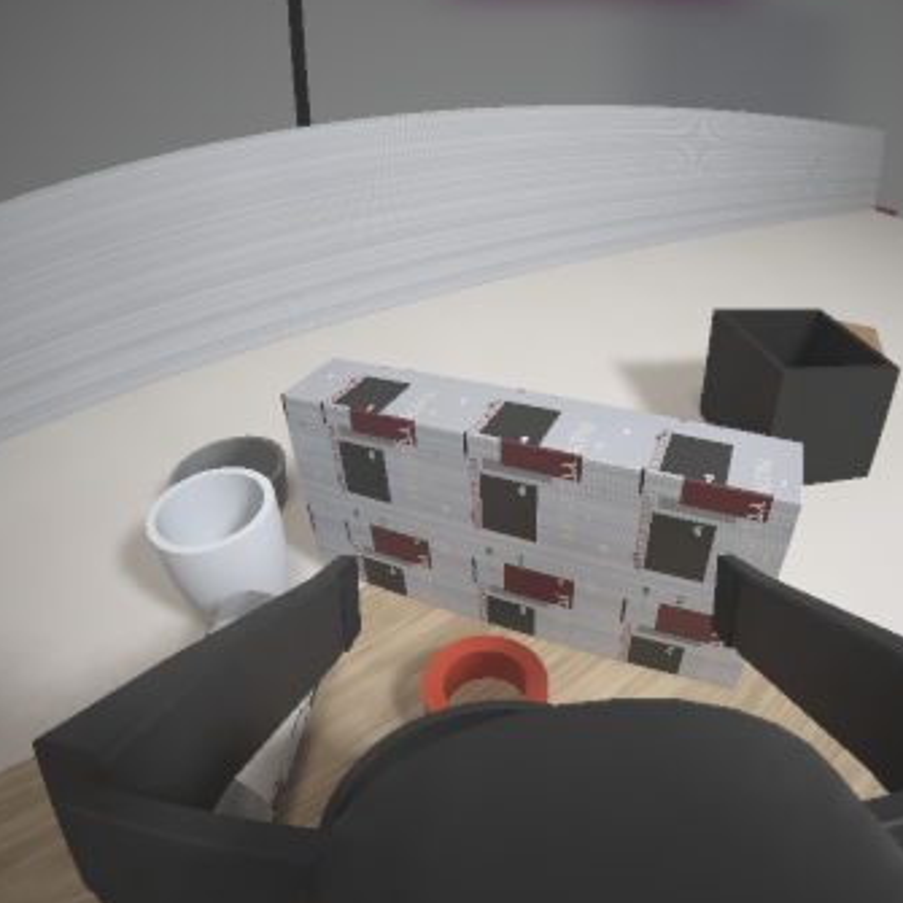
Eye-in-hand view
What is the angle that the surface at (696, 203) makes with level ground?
90 degrees
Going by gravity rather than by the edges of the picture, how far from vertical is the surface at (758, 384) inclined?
0 degrees
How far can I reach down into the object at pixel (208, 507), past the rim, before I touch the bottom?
5.7cm
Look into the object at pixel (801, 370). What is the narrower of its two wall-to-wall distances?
7.4cm
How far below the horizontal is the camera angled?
33 degrees
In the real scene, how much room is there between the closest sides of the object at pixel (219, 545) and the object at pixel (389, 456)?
1.4cm
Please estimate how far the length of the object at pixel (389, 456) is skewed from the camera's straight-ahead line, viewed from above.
60 degrees
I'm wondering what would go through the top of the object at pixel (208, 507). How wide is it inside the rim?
5.2cm
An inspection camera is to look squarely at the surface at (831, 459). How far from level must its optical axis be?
0 degrees
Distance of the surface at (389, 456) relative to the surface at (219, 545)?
7.8cm
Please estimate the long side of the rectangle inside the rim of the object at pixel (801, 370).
8.3cm
